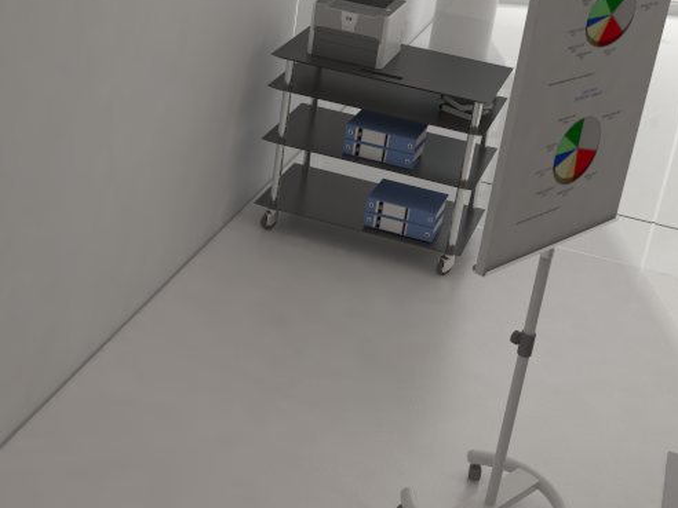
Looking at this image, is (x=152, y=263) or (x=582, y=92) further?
(x=152, y=263)

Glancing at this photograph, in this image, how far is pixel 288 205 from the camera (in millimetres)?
5643

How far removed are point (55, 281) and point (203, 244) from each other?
1418 millimetres

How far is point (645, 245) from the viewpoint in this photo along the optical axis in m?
5.81

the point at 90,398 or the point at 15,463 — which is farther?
the point at 90,398

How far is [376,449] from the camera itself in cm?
427

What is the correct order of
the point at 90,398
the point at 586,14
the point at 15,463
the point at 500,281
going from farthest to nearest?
1. the point at 500,281
2. the point at 90,398
3. the point at 15,463
4. the point at 586,14

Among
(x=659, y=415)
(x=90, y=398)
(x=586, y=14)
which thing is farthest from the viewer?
(x=659, y=415)

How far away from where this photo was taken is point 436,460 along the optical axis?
426 centimetres

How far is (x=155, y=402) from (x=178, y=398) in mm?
89

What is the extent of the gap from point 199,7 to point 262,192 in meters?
1.53

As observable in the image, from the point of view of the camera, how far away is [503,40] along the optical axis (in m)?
5.61

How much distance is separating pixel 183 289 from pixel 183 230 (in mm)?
263

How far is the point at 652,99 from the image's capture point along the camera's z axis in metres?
5.52

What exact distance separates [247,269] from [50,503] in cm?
176

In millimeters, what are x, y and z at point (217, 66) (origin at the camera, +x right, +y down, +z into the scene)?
(-507, -779, 5048)

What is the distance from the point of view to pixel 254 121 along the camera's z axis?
5.72 meters

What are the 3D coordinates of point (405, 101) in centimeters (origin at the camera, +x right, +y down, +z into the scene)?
(30, -68, 542)

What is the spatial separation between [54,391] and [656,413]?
2259 mm

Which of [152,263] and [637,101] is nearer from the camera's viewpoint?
[637,101]

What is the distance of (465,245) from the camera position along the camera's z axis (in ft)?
18.1

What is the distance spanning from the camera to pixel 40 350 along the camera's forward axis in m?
4.12

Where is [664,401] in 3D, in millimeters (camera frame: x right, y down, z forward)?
(1271, 574, 4814)
